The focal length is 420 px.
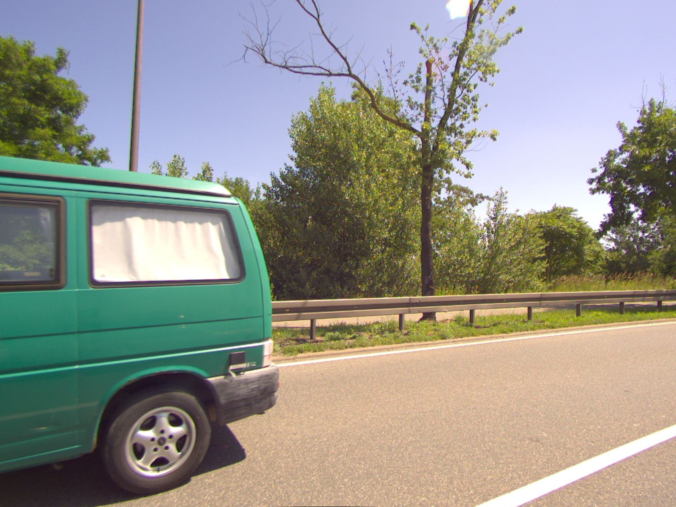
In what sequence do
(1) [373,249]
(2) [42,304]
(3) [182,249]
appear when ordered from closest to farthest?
(2) [42,304] → (3) [182,249] → (1) [373,249]

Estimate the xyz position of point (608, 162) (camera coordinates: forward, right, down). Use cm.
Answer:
(1539, 983, -318)

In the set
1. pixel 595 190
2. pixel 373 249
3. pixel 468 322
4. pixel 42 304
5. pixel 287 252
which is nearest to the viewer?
pixel 42 304

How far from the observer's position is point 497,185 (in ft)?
60.8

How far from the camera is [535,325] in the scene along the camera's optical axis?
9.21 m

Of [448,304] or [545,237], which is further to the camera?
[545,237]

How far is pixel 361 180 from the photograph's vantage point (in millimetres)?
12356

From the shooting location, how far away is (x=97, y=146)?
16464 mm

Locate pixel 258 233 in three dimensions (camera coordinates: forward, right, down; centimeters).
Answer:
(312, -60, -14)

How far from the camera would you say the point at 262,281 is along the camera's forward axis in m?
3.00

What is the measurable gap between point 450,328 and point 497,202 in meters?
12.0

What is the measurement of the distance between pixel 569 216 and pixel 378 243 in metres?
15.5

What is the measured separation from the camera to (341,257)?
48.5 ft

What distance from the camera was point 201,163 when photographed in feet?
46.4

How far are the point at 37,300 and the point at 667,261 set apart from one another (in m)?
34.8

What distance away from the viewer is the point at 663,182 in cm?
1643

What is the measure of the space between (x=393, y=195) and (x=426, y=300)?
7.68m

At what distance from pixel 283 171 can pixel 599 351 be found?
10045 millimetres

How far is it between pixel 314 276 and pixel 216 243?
2.57 ft

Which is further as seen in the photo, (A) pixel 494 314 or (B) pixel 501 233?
(B) pixel 501 233

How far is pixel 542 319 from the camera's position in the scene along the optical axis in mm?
9632

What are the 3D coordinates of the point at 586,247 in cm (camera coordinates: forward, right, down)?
(2520, 1483, -33)

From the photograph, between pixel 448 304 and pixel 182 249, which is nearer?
pixel 182 249
